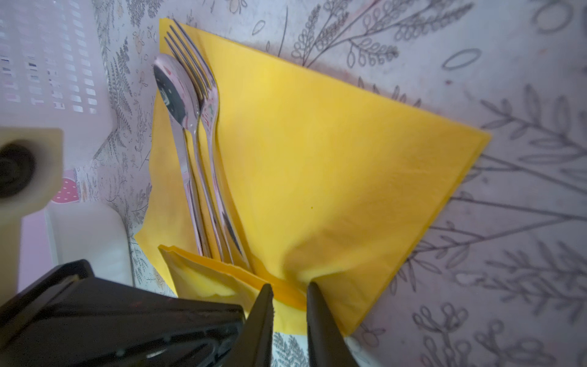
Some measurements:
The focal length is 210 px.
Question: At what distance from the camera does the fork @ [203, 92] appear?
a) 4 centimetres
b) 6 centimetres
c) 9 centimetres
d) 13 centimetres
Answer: d) 13 centimetres

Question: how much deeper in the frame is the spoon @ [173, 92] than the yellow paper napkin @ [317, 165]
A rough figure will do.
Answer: 4 centimetres

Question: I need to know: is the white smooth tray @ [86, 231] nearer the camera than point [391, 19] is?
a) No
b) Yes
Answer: a) No

